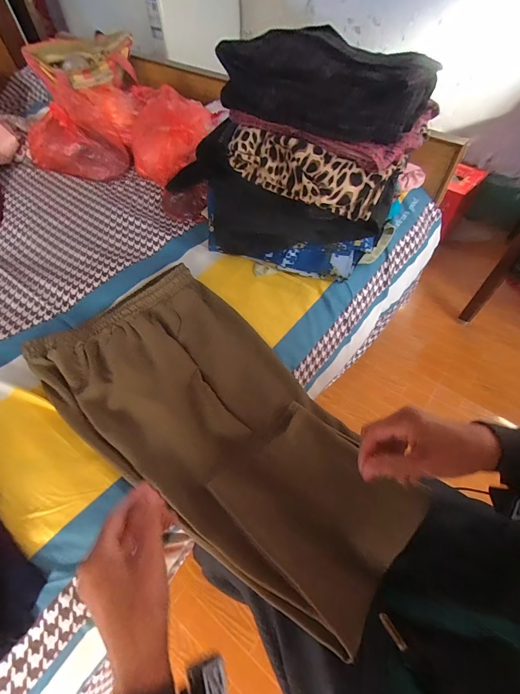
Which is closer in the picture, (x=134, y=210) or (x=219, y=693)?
(x=219, y=693)

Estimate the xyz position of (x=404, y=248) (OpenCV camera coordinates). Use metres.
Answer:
(0.356, -0.243, 0.796)

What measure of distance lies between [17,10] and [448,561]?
2.008m

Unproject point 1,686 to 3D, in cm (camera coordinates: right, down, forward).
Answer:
(-29.3, 38.5, 36.6)

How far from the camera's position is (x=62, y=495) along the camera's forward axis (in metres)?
0.446

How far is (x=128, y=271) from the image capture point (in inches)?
27.93

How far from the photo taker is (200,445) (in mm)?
488

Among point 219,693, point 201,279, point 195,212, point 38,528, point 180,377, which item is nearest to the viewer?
point 219,693

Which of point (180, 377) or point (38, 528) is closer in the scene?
point (38, 528)

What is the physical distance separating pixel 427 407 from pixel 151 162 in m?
1.131

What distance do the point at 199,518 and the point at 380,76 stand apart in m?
0.669

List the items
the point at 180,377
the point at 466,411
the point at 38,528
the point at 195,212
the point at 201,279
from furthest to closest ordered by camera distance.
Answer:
the point at 466,411, the point at 195,212, the point at 201,279, the point at 180,377, the point at 38,528

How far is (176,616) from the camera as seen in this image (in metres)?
0.792

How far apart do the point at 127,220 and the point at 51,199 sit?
239mm

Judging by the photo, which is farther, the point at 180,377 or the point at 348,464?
the point at 180,377

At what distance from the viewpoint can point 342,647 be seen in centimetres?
34.2

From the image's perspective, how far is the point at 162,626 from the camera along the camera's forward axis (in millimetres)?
259

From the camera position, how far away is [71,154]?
2.849 ft

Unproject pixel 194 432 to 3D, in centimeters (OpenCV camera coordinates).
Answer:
(-10.2, 13.2, 50.0)

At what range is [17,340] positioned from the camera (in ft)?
1.962

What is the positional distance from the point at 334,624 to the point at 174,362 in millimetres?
416

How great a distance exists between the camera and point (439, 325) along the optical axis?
1.301 meters

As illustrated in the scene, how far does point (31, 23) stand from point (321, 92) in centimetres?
146.6
